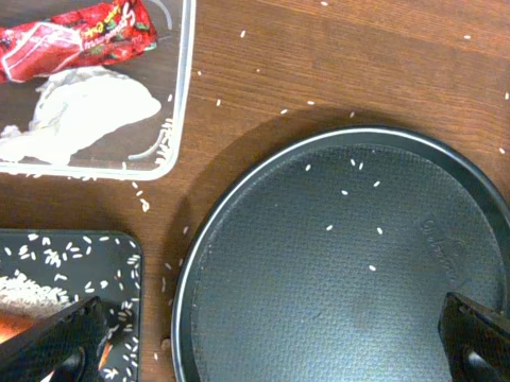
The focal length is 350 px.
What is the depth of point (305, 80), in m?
0.333
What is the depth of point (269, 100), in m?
0.325
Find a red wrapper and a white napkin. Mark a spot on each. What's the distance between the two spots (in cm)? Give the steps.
Red wrapper: pixel (64, 37), depth ≈ 27.5 cm
White napkin: pixel (85, 110), depth ≈ 27.5 cm
Gap across the image ≈ 6.2 cm
Depth gap = 27.5 − 27.5 = 0.0 cm
Straight-line distance = √(gap across the image² + depth gap²) = √(6.2² + 0.0²) = 6.2 cm
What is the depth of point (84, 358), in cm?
8.5
